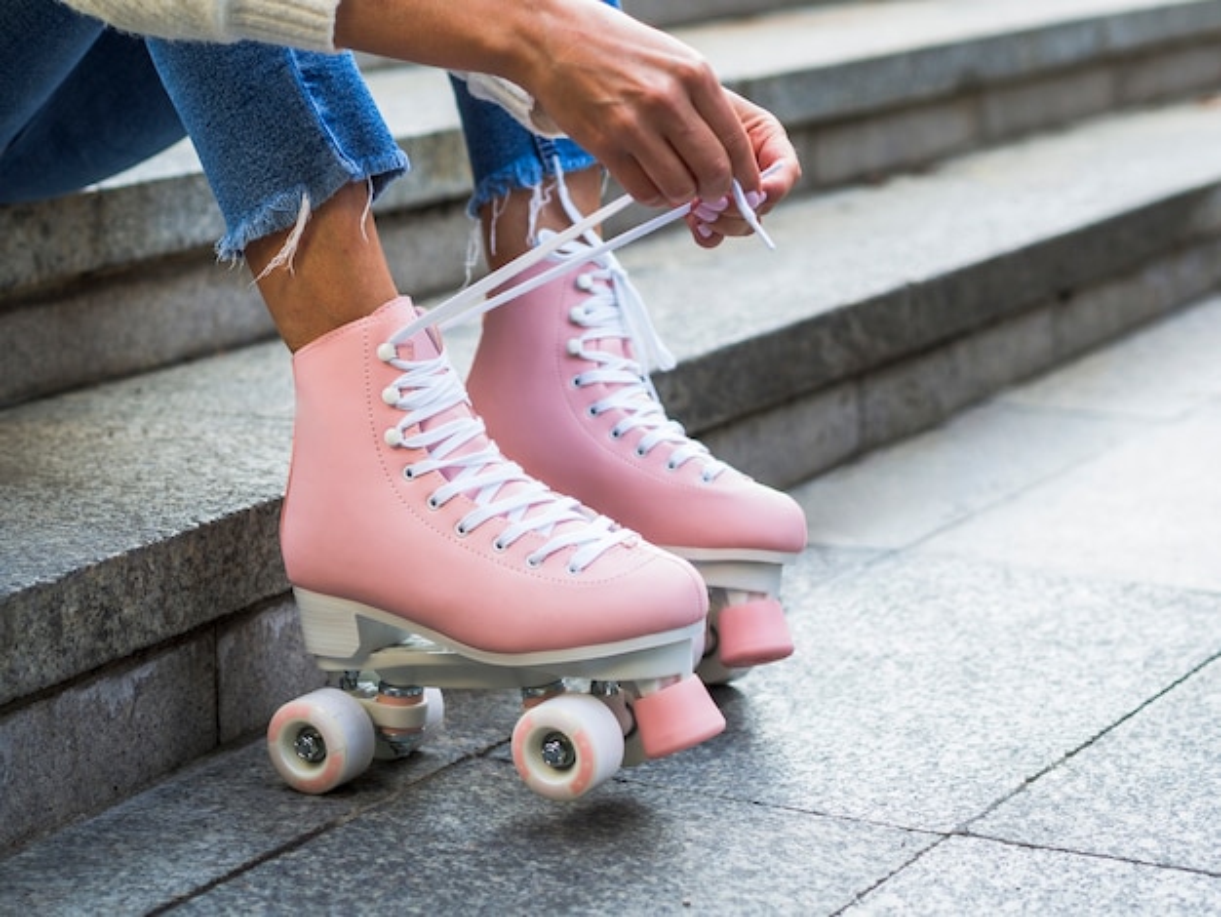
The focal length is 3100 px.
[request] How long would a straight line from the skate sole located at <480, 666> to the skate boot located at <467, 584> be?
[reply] 64 millimetres.
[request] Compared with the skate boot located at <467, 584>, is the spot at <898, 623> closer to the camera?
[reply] No.
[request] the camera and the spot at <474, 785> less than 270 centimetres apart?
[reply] Yes.
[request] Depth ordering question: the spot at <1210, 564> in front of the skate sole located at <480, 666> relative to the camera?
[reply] No.
